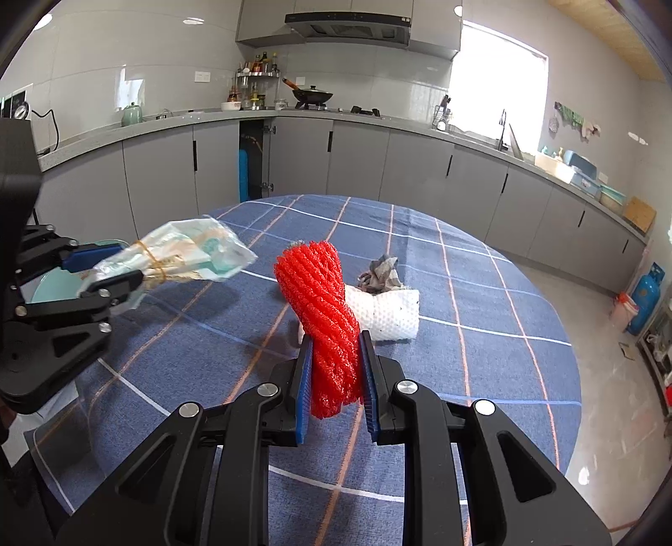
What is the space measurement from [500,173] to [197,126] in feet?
6.019

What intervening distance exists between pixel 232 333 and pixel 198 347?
3.5cm

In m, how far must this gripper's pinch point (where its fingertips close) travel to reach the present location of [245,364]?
0.101

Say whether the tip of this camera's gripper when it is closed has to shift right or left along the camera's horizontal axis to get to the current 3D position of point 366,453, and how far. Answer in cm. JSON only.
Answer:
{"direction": "right", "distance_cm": 2.1}

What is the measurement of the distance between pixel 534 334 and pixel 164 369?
38.1 cm

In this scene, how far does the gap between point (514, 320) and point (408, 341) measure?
0.155 metres

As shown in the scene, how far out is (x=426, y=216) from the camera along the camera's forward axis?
49.5cm

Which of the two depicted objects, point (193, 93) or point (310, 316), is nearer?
point (310, 316)

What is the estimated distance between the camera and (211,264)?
20.2 cm

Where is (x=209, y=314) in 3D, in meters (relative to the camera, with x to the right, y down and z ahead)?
(-0.119, 0.038, 0.230)

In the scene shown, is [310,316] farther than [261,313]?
No

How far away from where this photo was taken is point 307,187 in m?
1.838

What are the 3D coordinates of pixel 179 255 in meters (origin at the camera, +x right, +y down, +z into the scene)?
(-0.125, -0.016, 0.186)

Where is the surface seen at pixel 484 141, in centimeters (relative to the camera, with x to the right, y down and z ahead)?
(133.2, -117.4, 176.1)

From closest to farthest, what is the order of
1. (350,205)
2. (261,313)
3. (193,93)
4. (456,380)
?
(456,380) → (261,313) → (350,205) → (193,93)

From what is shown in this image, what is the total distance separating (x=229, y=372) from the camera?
182 millimetres

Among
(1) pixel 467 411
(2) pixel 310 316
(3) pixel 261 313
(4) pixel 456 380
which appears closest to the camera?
(1) pixel 467 411

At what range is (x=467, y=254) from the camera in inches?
15.05

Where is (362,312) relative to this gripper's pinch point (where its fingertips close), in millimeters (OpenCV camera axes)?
(24, -6, 84)

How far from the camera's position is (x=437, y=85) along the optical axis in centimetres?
161.6

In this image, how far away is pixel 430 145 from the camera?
145.8cm

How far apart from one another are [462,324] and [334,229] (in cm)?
24.3

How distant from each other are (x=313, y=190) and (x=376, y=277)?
1733 millimetres

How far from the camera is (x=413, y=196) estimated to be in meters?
1.692

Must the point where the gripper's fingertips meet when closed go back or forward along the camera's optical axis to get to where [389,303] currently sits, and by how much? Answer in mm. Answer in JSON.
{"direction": "forward", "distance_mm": 88}

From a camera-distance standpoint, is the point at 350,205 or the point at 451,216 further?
the point at 451,216

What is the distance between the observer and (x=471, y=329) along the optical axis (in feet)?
0.808
